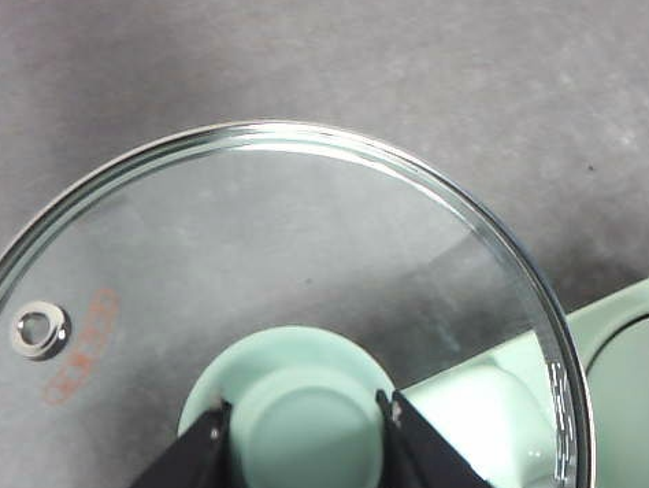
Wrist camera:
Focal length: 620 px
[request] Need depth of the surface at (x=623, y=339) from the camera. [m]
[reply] Approximately 0.346 m.
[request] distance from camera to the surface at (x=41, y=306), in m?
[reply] Around 0.149 m.
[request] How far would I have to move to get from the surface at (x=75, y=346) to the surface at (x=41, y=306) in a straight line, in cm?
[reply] About 3.2 cm.
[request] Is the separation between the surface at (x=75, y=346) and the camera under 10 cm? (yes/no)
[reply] No
